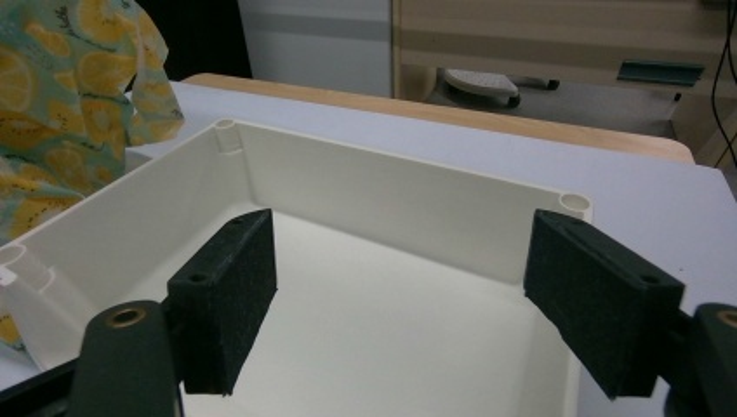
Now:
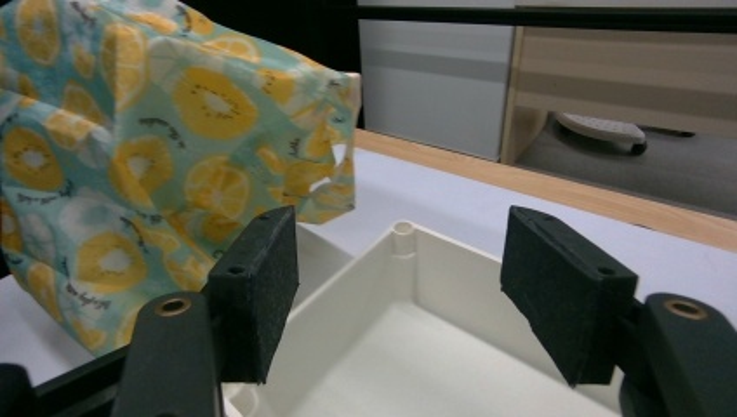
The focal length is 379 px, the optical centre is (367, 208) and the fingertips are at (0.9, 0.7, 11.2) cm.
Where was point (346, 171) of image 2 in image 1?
[152, 64]
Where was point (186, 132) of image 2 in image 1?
out of view
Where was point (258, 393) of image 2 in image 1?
[54, 268]
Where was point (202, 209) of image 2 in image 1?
out of view
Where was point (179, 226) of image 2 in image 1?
out of view
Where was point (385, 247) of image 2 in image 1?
[207, 145]
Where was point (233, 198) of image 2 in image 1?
[12, 87]
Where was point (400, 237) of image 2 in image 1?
[221, 132]
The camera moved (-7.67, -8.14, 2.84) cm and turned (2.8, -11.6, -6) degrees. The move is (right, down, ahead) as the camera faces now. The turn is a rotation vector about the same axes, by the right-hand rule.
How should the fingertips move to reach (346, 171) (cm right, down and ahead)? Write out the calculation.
In image 1: (152, 64)
Lens distortion: small
Without the rotation = (152, 64) rotated by (-2.8, 11.6, 6) degrees = (260, 80)
Shift in y = 80 - 171 = -91 px
Pixels from centre = 80 - 208 = -128 px
Depth = (focal length * move down - pixels from centre * move ahead) / shift = (379 * (-8.14) - (-128) * 2.84) / (-91) = (-3085.06 - (-363.52)) / (-91) = -2721.54 / (-91) = 29.9 cm
Right of the camera = (x - centre x) * depth / focal length = (346 - 367) * 29.9 / 379 = -1.7 cm
Down from the camera = (y - centre y) * depth / focal length = (171 - 208) * 29.9 / 379 = -2.9 cm
Offset = (right, down, depth) - fingertips = (-1.7, -2.9, 29.9) - (0.9, 0.7, 11.2) = (-2.6, -3.6, 18.7) cm
If I closed now, would that point be between the fingertips? no
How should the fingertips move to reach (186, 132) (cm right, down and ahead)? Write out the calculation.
In image 1: out of view, so can't triangulate
Estimated depth ~ 22.5 cm
Right of the camera = (x - centre x) * depth / focal length = (186 - 367) * 22.5 / 379 = -10.7 cm
Down from the camera = (y - centre y) * depth / focal length = (132 - 208) * 22.5 / 379 = -4.5 cm
Offset = (right, down, depth) - fingertips = (-10.7, -4.5, 22.5) - (0.9, 0.7, 11.2) = (-11.6, -5.2, 11.3) cm
If I closed now, would that point be between the fingertips? no
